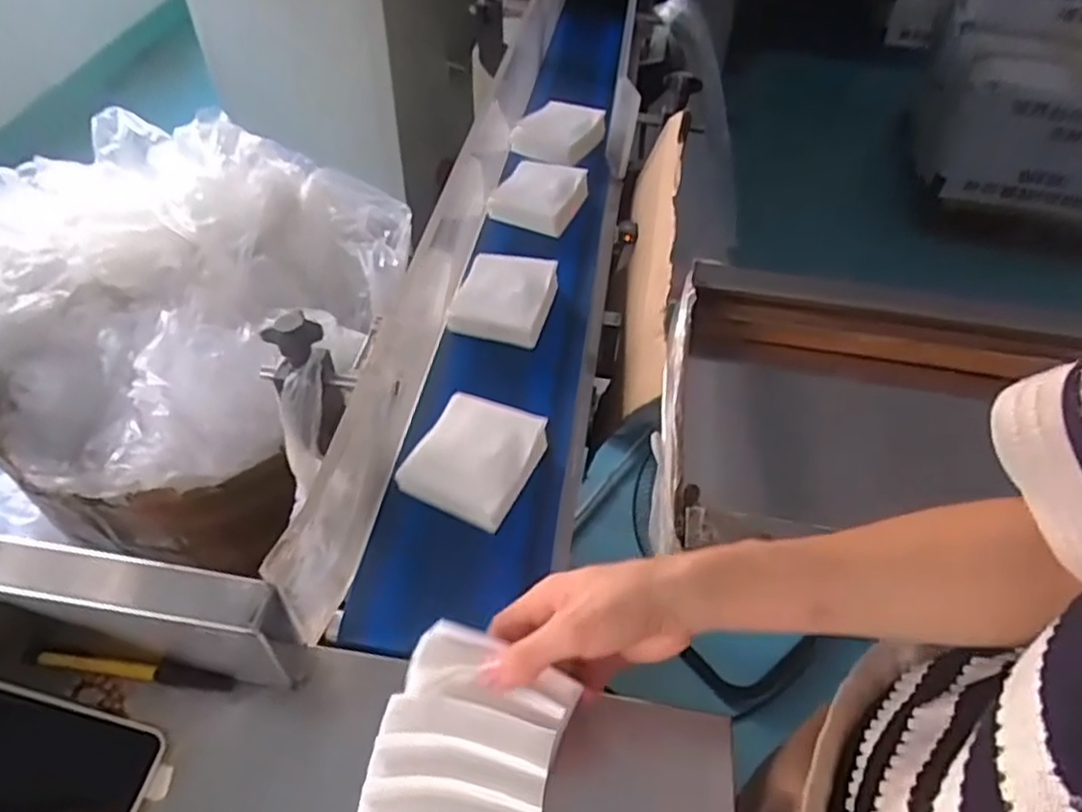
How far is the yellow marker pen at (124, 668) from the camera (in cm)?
47.9
